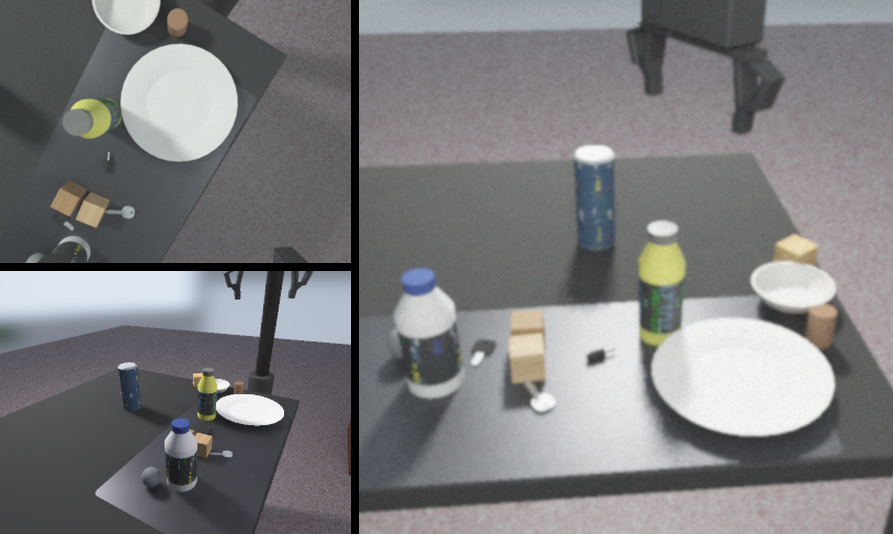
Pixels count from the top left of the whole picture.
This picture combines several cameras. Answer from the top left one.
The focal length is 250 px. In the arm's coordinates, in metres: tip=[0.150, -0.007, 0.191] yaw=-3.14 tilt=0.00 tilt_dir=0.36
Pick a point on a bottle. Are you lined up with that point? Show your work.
Bottle: pixel (92, 118)
Where the gripper would land: (169, 145)
Error right in the picture ≈ -0.088 m
Error up in the picture ≈ 0.055 m
Picture right, in the arm's axes = (cos(yaw), sin(yaw)) = (cos(-3.14), sin(-3.14)) = (-1.000, -0.002)
Picture up, in the arm's axes = (-sin(yaw), cos(yaw)) = (0.002, -1.000)
Move = error right * picture right + error up * picture up = -0.088 * (-1.000, -0.002) + 0.055 * (0.002, -1.000) = (0.088, -0.055) m
Goal = tip + move = (0.150, -0.007) + (0.088, -0.055) = (0.238, -0.062) m
Distance to move = sqrt(0.088^2 + (-0.055)^2) = 0.104 m
Lined up (within 0.02 m)? 0.104 >= 0.02, so no
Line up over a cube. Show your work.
Cube: pixel (92, 210)
Where the gripper would land: (169, 145)
Error right in the picture ≈ -0.123 m
Error up in the picture ≈ -0.098 m
Picture right, in the arm's axes = (cos(yaw), sin(yaw)) = (cos(-3.14), sin(-3.14)) = (-1.000, -0.002)
Picture up, in the arm's axes = (-sin(yaw), cos(yaw)) = (0.002, -1.000)
Move = error right * picture right + error up * picture up = -0.123 * (-1.000, -0.002) + (-0.098) * (0.002, -1.000) = (0.123, 0.098) m
Goal = tip + move = (0.150, -0.007) + (0.123, 0.098) = (0.273, 0.091) m
Distance to move = sqrt(0.123^2 + 0.098^2) = 0.157 m
Already lined up (within 0.02 m)? 0.157 >= 0.02, so no
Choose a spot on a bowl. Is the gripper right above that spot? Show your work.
Bowl: pixel (126, 14)
Where the gripper would land: (169, 145)
Error right in the picture ≈ -0.064 m
Error up in the picture ≈ 0.205 m
Picture right, in the arm's axes = (cos(yaw), sin(yaw)) = (cos(-3.14), sin(-3.14)) = (-1.000, -0.002)
Picture up, in the arm's axes = (-sin(yaw), cos(yaw)) = (0.002, -1.000)
Move = error right * picture right + error up * picture up = -0.064 * (-1.000, -0.002) + 0.205 * (0.002, -1.000) = (0.064, -0.205) m
Goal = tip + move = (0.150, -0.007) + (0.064, -0.205) = (0.214, -0.212) m
Distance to move = sqrt(0.064^2 + (-0.205)^2) = 0.215 m
Lined up (within 0.02 m)? 0.215 >= 0.02, so no
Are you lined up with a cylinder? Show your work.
Cylinder: pixel (177, 22)
Where the gripper would land: (169, 145)
Error right in the picture ≈ 0.014 m
Error up in the picture ≈ 0.182 m
Picture right, in the arm's axes = (cos(yaw), sin(yaw)) = (cos(-3.14), sin(-3.14)) = (-1.000, -0.002)
Picture up, in the arm's axes = (-sin(yaw), cos(yaw)) = (0.002, -1.000)
Move = error right * picture right + error up * picture up = 0.014 * (-1.000, -0.002) + 0.182 * (0.002, -1.000) = (-0.014, -0.182) m
Goal = tip + move = (0.150, -0.007) + (-0.014, -0.182) = (0.136, -0.189) m
Distance to move = sqrt((-0.014)^2 + (-0.182)^2) = 0.183 m
Lined up (within 0.02 m)? 0.183 >= 0.02, so no
